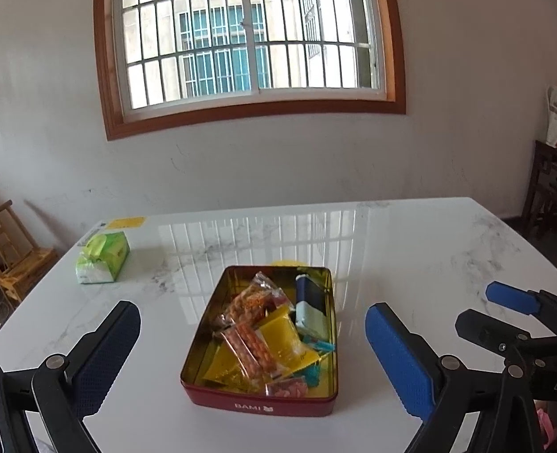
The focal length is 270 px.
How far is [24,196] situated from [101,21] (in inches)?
45.67

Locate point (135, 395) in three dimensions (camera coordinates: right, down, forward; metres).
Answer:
(-0.181, 0.224, 0.272)

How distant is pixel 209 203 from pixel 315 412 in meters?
1.20

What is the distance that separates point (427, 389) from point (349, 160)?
135.7 cm

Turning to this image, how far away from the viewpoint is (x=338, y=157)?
1.31m

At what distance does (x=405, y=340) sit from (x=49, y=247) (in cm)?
197.7

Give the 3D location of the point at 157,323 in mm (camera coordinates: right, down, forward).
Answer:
(-196, 161, 395)

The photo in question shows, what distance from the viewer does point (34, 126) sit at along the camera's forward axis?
3.251ft

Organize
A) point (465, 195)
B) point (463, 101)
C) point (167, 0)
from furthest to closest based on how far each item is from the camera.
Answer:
1. point (465, 195)
2. point (463, 101)
3. point (167, 0)

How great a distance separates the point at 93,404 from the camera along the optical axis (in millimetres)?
59

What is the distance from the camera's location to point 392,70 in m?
1.15

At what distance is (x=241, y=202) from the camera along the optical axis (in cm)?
135.6

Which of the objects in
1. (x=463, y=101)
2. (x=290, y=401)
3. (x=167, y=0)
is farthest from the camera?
(x=463, y=101)

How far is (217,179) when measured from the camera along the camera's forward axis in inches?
50.79

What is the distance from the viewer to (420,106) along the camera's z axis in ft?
4.03

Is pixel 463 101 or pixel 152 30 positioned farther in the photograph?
pixel 463 101

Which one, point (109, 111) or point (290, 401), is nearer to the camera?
point (290, 401)

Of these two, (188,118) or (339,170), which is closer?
(188,118)

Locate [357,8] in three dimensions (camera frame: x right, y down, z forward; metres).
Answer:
(0.487, -1.220, 1.132)

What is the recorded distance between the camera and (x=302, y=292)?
392mm

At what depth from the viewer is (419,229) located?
2.082ft

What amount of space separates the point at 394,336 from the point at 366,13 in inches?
65.98

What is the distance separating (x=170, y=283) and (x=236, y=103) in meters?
0.96
